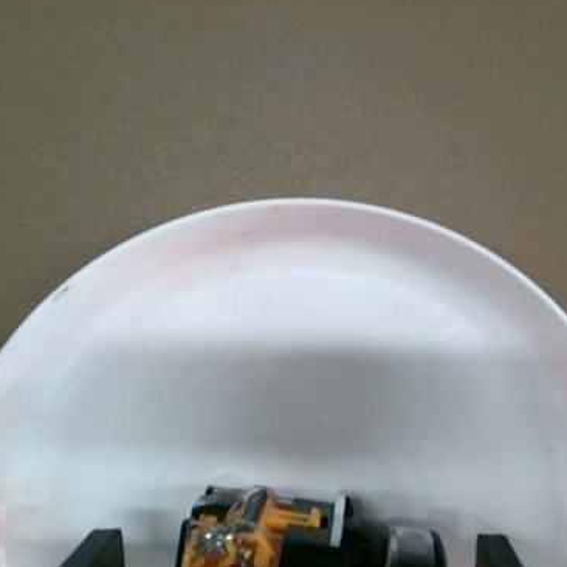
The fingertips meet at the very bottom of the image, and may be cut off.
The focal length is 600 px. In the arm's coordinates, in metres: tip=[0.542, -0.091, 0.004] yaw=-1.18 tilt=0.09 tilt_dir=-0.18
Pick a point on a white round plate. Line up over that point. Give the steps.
White round plate: at (326, 347)
Where the gripper would land: (305, 549)
Error right in the image: about 0.007 m
Error up in the image: about 0.054 m
Image right, in the arm's axes = (cos(yaw), sin(yaw)) = (cos(-1.18), sin(-1.18)) = (0.381, -0.925)
Image up, in the arm's axes = (-sin(yaw), cos(yaw)) = (0.925, 0.381)
Move = error right * image right + error up * image up = 0.007 * (0.381, -0.925) + 0.054 * (0.925, 0.381) = (0.053, 0.014) m
New position = tip + move = (0.542, -0.091) + (0.053, 0.014) = (0.595, -0.077) m
Length of the move = sqrt(0.053^2 + 0.014^2) = 0.055 m
Lined up before moving (within 0.02 m)? 0.055 >= 0.02, so no
